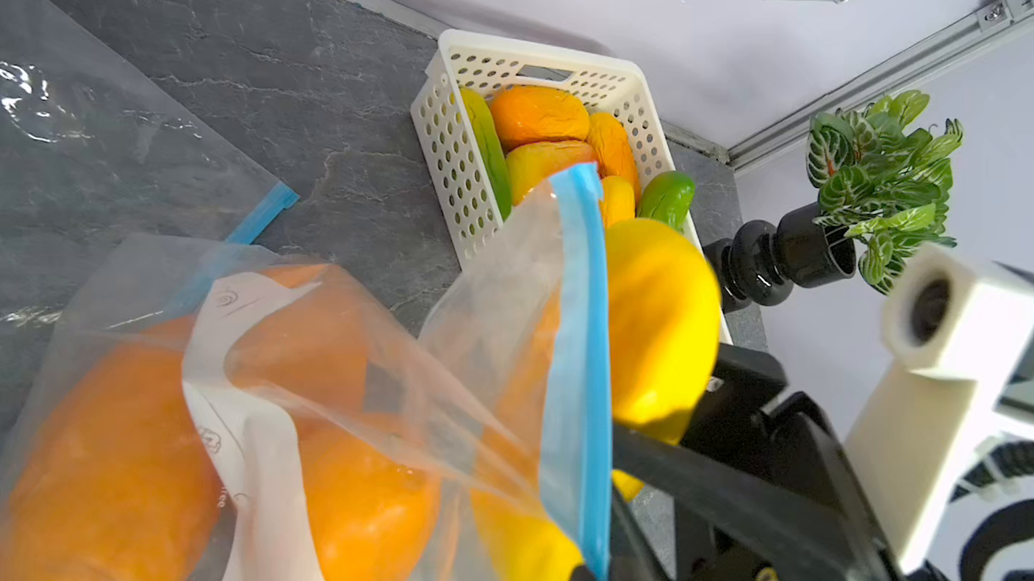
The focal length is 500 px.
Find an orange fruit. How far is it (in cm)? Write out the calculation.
Location: (534, 112)
Edges: (535, 86), (543, 141)
Apparent span = √((543 - 535)² + (141 - 86)²) = 56 px
True span ≈ 4.7 cm
Depth = focal length × true span / apparent span = 500 × 4.7 / 56 = 42.0 cm
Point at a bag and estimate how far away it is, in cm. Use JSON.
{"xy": [147, 544], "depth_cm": 20.9}
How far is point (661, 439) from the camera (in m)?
0.140
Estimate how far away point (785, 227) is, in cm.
57.2
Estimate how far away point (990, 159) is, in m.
0.631
